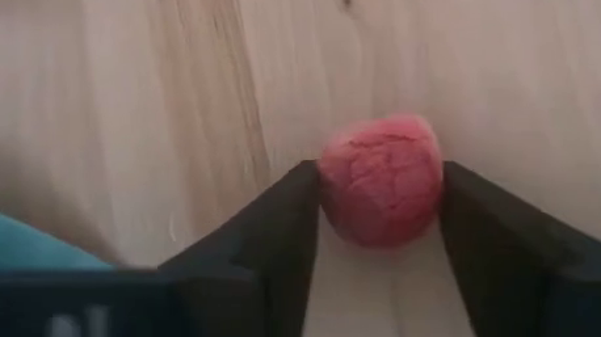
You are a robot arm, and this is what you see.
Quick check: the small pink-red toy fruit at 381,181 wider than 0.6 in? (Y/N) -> Y
